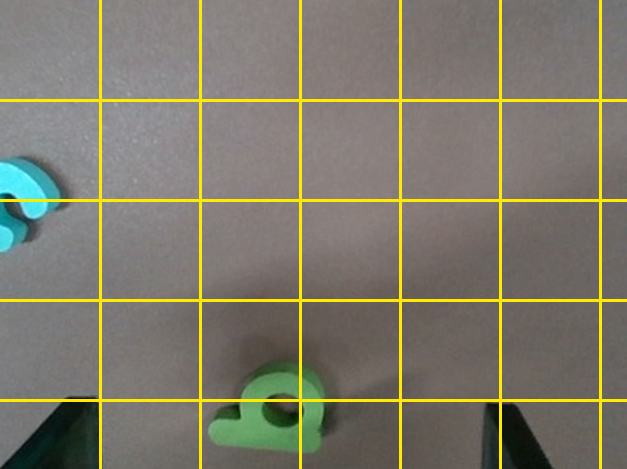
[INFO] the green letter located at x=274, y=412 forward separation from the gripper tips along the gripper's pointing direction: 2.5 cm
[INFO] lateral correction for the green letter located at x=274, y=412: 0.7 cm left
